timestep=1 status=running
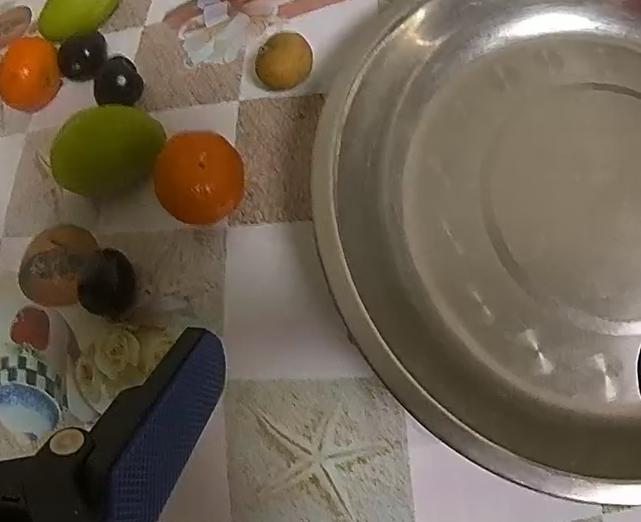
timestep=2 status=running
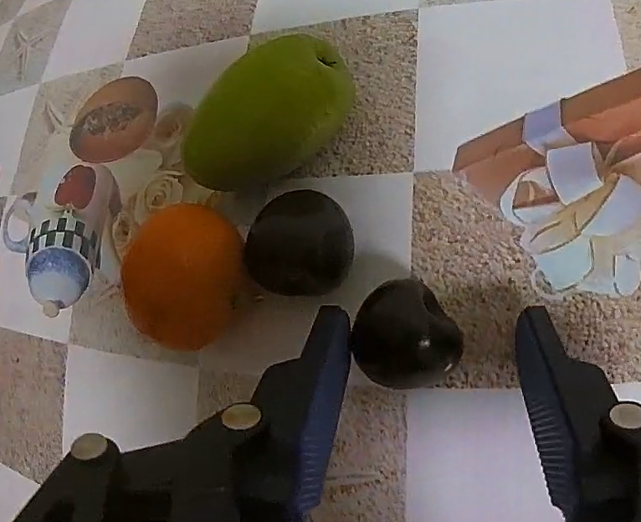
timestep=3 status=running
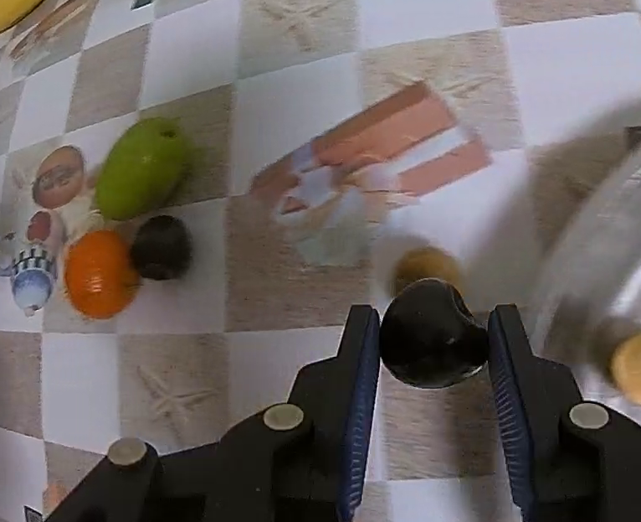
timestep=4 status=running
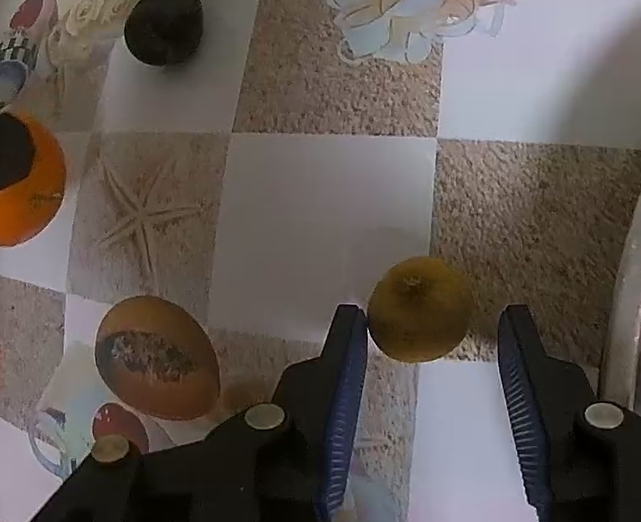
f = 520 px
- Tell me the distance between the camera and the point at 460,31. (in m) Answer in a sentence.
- Measured from the camera, the point at 460,31 is 0.138 meters away.
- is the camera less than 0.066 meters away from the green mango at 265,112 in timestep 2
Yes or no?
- No
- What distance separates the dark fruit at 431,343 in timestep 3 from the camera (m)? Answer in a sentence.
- Seen from the camera, the dark fruit at 431,343 in timestep 3 lies at a depth of 0.116 meters.
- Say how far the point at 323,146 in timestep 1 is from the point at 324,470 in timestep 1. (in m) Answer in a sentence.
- The Euclidean distance from the point at 323,146 in timestep 1 to the point at 324,470 in timestep 1 measures 0.114 meters.
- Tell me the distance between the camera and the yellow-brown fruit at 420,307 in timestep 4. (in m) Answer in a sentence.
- Relative to the camera, the yellow-brown fruit at 420,307 in timestep 4 sits at a depth of 0.113 meters.
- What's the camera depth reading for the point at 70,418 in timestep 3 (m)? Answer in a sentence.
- The point at 70,418 in timestep 3 sits 0.247 meters from the camera.
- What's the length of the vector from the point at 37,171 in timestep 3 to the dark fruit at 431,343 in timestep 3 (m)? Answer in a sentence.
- The Euclidean distance from the point at 37,171 in timestep 3 to the dark fruit at 431,343 in timestep 3 measures 0.289 meters.
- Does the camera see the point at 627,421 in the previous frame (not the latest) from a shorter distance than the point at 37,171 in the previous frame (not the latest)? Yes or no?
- Yes
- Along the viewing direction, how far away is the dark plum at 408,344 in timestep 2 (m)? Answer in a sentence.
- The camera sees the dark plum at 408,344 in timestep 2 at a depth of 0.115 meters.
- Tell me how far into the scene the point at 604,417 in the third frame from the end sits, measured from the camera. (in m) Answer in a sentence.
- Along the camera's viewing axis, the point at 604,417 in the third frame from the end is 0.073 meters out.
